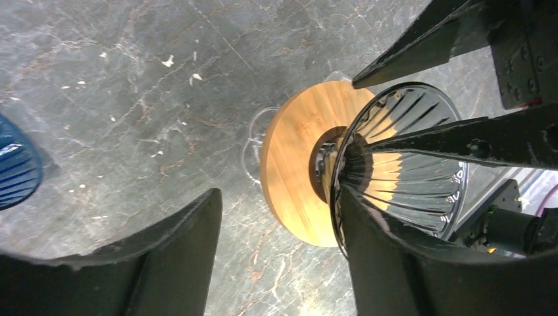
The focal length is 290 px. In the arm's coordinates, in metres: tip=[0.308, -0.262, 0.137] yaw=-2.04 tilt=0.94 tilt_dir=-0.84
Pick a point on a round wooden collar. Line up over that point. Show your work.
Round wooden collar: at (314, 116)
Where the gripper would land: (220, 175)
Gap right in the picture ≈ 0.041 m
Gap up in the picture ≈ 0.045 m
Picture right, in the arm's axes = (cos(yaw), sin(yaw)) = (cos(-2.04), sin(-2.04)) = (-0.452, -0.892)
Picture up, in the arm's axes = (-sin(yaw), cos(yaw)) = (0.892, -0.452)
Move = gap right × picture right + gap up × picture up = 0.041 × (-0.452, -0.892) + 0.045 × (0.892, -0.452) = (0.022, -0.057) m
Goal = tip + move = (0.308, -0.262) + (0.022, -0.057) = (0.330, -0.319) m
Length of the move = √(0.022² + (-0.057)²) = 0.061 m
Lined up before moving (within 0.02 m)? 0.061 ≥ 0.02, so no
